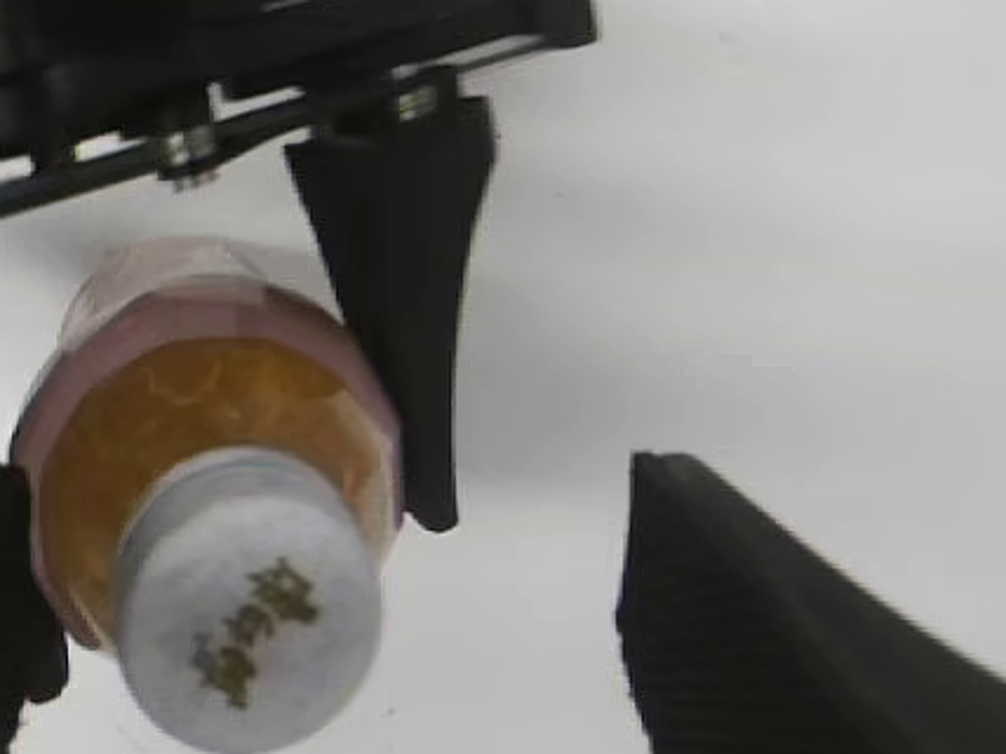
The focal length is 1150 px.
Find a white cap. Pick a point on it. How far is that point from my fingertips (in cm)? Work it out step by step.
Where the fingertips would meet: pixel (337, 548), depth ≈ 12.1 cm
White cap: pixel (245, 583), depth ≈ 12.4 cm
Ahead = object depth − fingertip depth = 12.4 − 12.1 = 0.3 cm
Right of the fingertips ≈ -1.0 cm
Down from the fingertips ≈ 0.4 cm
Straight-line distance = √(ahead² + right² + down²) = √(0.3² + (-1.0)² + 0.4²) = 1.1 cm
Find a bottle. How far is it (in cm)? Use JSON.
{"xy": [210, 433], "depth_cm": 15.6}
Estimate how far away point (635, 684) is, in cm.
11.8
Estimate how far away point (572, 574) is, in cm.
36.5
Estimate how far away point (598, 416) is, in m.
0.362
